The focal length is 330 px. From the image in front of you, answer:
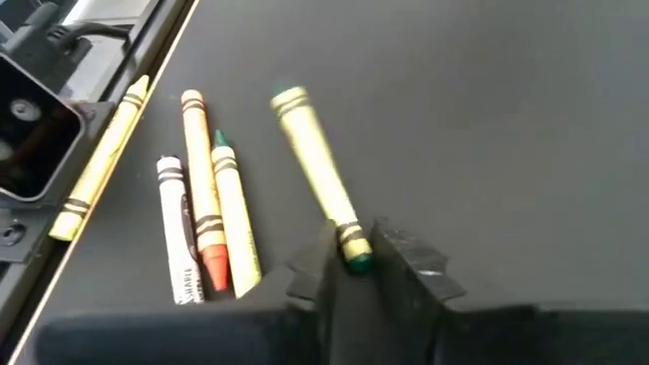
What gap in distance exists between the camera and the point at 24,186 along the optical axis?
0.399 feet

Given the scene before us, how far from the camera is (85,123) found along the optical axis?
0.146 m

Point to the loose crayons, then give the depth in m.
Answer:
[208, 223], 0.114 m

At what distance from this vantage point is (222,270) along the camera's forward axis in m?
0.108

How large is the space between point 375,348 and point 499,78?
0.119 metres

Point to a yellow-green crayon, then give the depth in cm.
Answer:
(316, 177), 12.3 cm

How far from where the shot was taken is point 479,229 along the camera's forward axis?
0.365ft

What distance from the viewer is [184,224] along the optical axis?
11.6cm

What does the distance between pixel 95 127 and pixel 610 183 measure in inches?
8.33

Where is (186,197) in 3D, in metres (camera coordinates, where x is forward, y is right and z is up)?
(0.129, -0.054, -0.006)

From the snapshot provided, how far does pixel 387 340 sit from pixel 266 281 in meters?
0.048

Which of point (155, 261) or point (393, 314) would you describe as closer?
point (393, 314)

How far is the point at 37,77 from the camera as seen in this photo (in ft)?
0.450

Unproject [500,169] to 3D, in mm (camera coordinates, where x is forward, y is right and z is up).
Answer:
(121, 64, 4)

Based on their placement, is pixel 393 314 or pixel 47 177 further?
pixel 47 177

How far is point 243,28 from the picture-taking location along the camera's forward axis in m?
0.185

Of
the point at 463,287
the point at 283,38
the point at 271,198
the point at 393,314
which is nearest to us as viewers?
the point at 463,287

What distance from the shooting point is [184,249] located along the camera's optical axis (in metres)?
0.111

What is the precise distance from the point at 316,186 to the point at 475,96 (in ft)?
0.252
